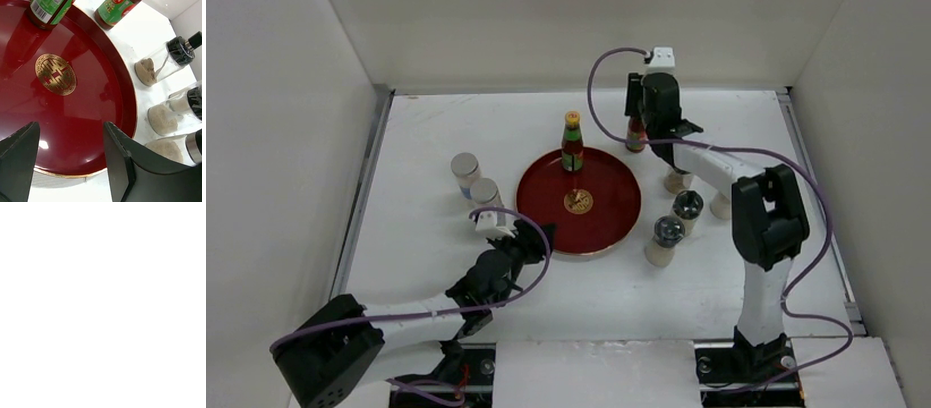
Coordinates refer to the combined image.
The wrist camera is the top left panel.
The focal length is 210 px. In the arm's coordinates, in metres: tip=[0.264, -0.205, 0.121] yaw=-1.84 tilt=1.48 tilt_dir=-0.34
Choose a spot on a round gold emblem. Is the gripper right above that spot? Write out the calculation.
Round gold emblem: at (55, 74)
Spot straight below the gripper: (12, 162)
Gap right in the picture ≈ 0.041 m
Gap up in the picture ≈ 0.138 m
Picture right, in the arm's axes = (cos(yaw), sin(yaw)) = (cos(-1.84), sin(-1.84)) = (-0.266, -0.964)
Picture up, in the arm's axes = (-sin(yaw), cos(yaw)) = (0.964, -0.266)
Move = gap right · picture right + gap up · picture up = 0.041 · (-0.266, -0.964) + 0.138 · (0.964, -0.266) = (0.122, -0.076) m
New position = tip + move = (0.264, -0.205) + (0.122, -0.076) = (0.386, -0.281) m
Length of the move = √(0.122² + (-0.076)²) = 0.144 m
Lined up (within 0.02 m)? 0.144 ≥ 0.02, so no
